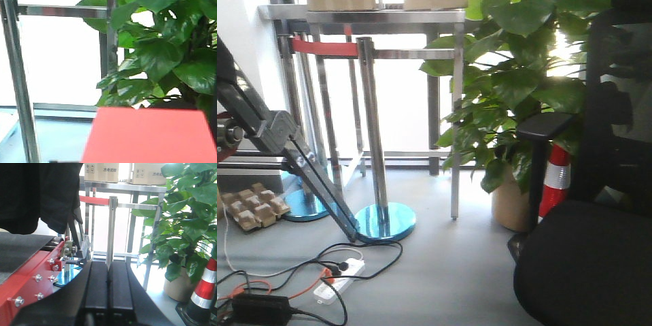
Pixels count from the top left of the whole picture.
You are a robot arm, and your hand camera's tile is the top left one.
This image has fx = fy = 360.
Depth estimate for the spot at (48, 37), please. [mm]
1978 mm
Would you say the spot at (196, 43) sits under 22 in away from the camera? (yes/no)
no
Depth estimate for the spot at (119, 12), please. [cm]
108.7 cm
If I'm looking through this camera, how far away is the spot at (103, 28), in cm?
139.8 cm
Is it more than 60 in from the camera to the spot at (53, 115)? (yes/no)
yes
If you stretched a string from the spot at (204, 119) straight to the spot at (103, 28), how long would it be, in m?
1.313 m
